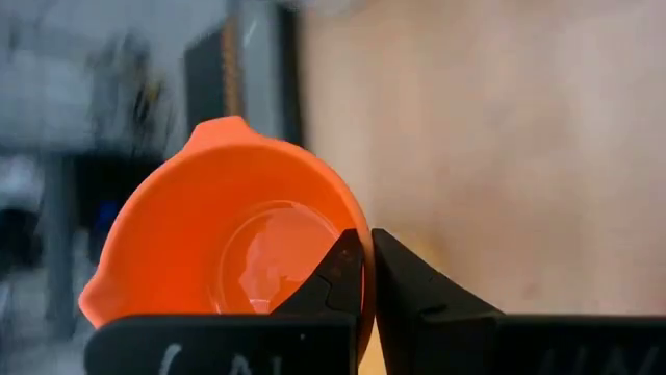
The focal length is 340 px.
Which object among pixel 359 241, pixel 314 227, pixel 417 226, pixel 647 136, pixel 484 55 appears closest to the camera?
pixel 359 241

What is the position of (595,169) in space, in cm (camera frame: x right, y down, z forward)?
(14.4, -1.2, 18.5)

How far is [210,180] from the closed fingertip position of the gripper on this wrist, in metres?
0.06

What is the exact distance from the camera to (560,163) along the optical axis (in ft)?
0.64

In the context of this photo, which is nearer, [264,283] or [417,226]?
[264,283]

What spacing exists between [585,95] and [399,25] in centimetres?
13.6

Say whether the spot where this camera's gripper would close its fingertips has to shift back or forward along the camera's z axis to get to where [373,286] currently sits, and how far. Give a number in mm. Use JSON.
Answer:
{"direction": "back", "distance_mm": 20}

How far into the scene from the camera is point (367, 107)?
27.3 centimetres

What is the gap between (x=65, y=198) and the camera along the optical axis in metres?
1.55

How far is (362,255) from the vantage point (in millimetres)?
86

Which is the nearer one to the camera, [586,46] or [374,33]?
[586,46]

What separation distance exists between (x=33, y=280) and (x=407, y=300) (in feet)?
6.65

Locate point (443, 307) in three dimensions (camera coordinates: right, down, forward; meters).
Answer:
(0.019, 0.021, 0.060)

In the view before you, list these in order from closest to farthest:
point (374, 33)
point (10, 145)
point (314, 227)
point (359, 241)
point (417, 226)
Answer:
point (359, 241)
point (314, 227)
point (417, 226)
point (374, 33)
point (10, 145)

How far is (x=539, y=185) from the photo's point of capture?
20.1cm

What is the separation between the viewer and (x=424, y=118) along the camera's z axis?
24.4cm

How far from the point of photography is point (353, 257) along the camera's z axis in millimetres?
83

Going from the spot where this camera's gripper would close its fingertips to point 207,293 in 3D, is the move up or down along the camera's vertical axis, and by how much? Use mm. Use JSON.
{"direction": "down", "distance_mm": 22}

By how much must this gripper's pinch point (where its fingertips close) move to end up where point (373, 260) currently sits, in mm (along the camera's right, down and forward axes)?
(0, -1, -20)

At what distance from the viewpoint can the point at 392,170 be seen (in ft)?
0.85

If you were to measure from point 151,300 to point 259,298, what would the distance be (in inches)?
1.50

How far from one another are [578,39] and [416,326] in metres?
0.21

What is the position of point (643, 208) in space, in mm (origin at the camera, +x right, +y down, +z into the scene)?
(160, 9, 173)

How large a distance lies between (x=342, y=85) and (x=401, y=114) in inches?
2.46

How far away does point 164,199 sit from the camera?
11.6 cm

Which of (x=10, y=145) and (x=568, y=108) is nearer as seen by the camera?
(x=568, y=108)

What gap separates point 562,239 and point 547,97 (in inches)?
3.29
